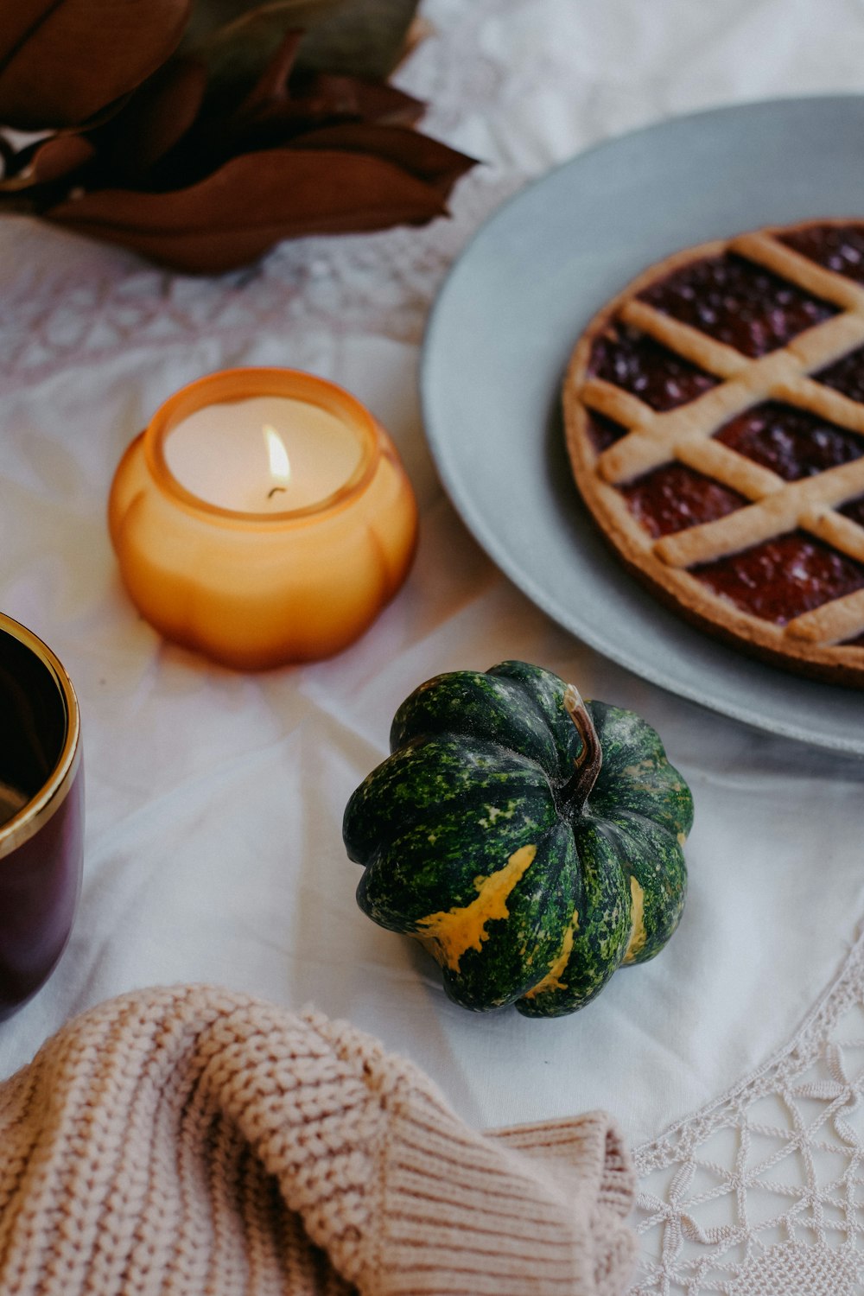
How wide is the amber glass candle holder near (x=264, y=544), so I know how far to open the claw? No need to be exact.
4 inches

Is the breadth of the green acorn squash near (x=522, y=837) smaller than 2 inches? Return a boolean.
false

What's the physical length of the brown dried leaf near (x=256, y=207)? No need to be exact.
5 inches

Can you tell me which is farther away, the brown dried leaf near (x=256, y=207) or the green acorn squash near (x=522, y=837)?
the brown dried leaf

